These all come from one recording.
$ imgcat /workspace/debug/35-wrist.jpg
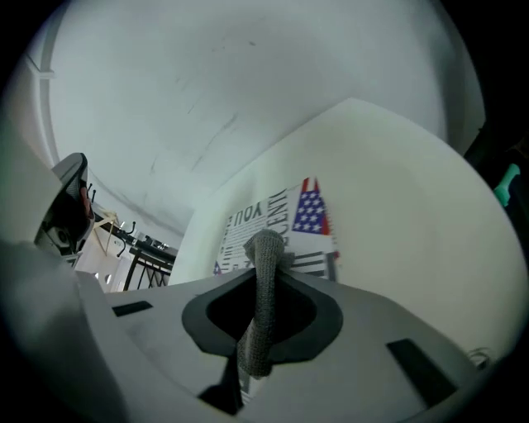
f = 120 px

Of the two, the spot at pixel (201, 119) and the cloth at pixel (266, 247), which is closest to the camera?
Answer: the cloth at pixel (266, 247)
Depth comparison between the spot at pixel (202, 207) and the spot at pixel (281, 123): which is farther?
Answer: the spot at pixel (202, 207)
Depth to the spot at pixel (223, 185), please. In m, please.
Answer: 0.46 meters
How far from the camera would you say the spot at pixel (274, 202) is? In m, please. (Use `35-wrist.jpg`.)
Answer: 0.16 meters
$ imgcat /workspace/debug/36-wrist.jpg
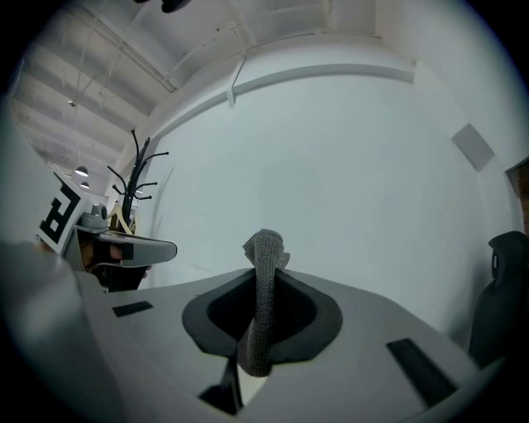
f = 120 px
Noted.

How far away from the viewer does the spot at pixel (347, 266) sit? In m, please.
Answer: 0.31 meters
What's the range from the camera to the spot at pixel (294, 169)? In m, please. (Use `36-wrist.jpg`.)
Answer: 0.44 meters
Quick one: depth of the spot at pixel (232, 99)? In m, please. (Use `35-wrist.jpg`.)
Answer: 0.26 meters
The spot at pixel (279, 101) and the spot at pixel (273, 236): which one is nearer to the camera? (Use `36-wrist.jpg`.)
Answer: the spot at pixel (273, 236)
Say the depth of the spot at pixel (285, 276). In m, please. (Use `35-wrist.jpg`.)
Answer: 0.08 meters
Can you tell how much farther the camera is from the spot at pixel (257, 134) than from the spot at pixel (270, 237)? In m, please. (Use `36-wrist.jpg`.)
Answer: 0.44 meters
